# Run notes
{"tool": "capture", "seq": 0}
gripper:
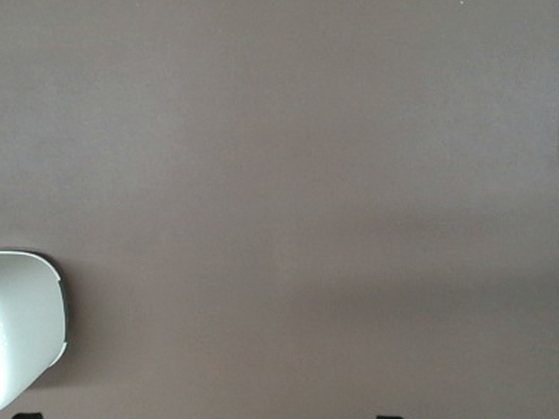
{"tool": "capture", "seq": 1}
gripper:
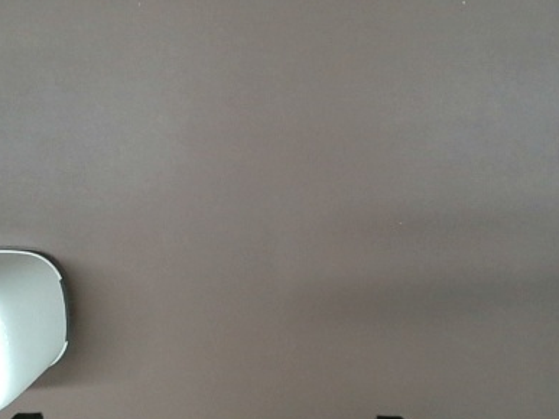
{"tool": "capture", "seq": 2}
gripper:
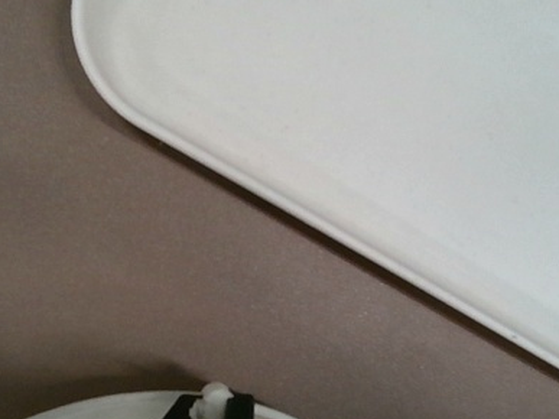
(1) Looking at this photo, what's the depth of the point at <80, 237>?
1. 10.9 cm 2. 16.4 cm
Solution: 2. 16.4 cm
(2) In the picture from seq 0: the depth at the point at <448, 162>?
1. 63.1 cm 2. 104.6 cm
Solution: 1. 63.1 cm
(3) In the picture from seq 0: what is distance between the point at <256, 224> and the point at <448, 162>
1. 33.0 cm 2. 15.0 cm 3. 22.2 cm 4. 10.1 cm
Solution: 3. 22.2 cm
